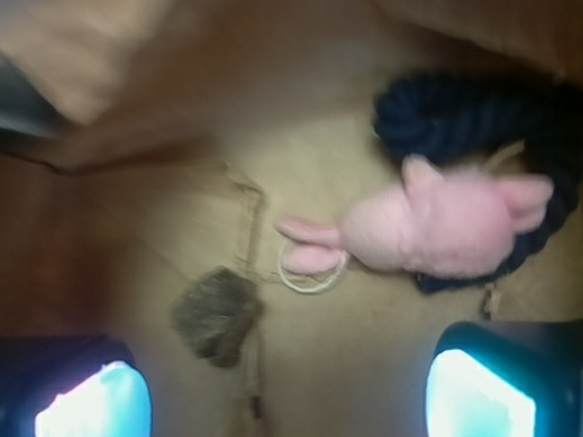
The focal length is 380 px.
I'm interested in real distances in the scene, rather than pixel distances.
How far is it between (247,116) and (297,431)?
147 millimetres

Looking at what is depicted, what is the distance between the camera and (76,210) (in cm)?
17.6

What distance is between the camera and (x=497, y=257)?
0.14 m

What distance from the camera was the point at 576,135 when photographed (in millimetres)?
146

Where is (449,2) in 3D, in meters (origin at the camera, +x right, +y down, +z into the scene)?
(0.053, -0.072, 0.123)

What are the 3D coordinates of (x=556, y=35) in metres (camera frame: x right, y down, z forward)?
(0.083, -0.057, 0.114)

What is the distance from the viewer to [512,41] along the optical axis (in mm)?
124

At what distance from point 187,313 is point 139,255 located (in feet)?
0.15

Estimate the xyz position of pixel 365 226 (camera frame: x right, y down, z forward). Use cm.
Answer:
(2.8, 0.3, 14.6)

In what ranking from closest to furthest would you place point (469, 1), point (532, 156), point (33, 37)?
point (33, 37) → point (469, 1) → point (532, 156)

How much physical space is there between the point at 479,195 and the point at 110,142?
15.8 centimetres

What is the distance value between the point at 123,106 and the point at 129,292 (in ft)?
0.28

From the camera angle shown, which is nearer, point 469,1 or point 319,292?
point 469,1

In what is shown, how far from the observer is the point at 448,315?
16.9 centimetres

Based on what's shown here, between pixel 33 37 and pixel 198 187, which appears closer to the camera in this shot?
pixel 33 37

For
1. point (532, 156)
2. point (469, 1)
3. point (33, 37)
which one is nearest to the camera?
point (33, 37)

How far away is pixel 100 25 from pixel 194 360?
13.6cm

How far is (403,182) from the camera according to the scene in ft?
0.49

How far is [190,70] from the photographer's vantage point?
0.511 ft

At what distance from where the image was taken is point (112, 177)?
0.18m

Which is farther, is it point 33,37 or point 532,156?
point 532,156

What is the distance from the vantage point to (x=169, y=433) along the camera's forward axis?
0.527 feet

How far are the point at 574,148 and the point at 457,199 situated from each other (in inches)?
2.30
